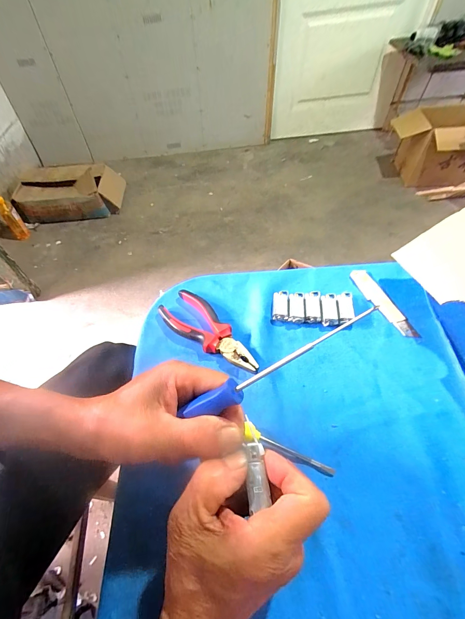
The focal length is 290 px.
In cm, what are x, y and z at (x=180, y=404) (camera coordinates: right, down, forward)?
(-4.2, 7.5, 21.9)

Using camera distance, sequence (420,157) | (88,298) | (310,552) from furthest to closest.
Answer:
(420,157), (88,298), (310,552)

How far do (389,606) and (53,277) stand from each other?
154.9cm

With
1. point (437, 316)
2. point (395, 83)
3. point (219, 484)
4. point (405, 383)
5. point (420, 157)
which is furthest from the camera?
point (395, 83)

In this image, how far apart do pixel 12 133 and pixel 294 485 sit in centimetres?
246.2

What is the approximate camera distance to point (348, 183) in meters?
1.69

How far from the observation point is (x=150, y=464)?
0.874 feet

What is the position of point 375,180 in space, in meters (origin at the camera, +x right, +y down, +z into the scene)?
(0.758, -0.691, 1.700)

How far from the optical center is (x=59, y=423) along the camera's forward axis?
0.693 ft

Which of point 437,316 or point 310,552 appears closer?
point 310,552

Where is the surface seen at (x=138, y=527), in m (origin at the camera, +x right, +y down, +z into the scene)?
(-0.088, 0.201, 0.244)

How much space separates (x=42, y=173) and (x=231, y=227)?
1163mm

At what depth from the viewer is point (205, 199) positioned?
1.72m

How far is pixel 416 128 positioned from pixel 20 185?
6.964ft

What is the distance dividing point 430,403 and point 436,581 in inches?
6.04

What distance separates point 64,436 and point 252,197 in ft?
5.46

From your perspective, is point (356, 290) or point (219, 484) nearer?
point (219, 484)

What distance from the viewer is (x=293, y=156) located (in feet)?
6.12

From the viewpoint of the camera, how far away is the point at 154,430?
18.8cm

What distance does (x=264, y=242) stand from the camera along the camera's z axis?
143.9 centimetres

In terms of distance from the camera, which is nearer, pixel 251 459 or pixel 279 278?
pixel 251 459

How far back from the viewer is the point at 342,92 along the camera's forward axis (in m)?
1.89

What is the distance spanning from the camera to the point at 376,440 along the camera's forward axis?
294 millimetres
